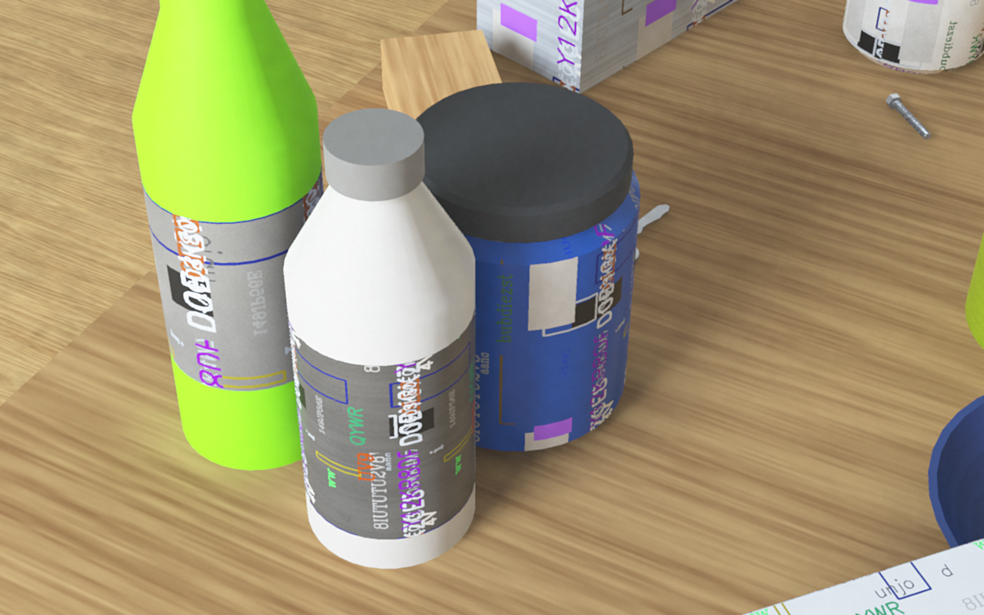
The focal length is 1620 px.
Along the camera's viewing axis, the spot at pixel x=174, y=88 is 50.0 centimeters out.
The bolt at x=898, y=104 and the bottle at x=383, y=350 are 37.9 centimeters apart.
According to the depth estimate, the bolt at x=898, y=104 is 77.5 centimeters from the camera.
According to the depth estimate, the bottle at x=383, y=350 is 49.4 centimeters from the camera.
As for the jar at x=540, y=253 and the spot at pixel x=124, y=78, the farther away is the spot at pixel x=124, y=78.
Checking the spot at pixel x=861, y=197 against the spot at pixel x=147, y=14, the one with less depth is the spot at pixel x=861, y=197.
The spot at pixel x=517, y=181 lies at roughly 54.1 centimeters from the camera.
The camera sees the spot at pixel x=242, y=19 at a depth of 49.4 centimeters.
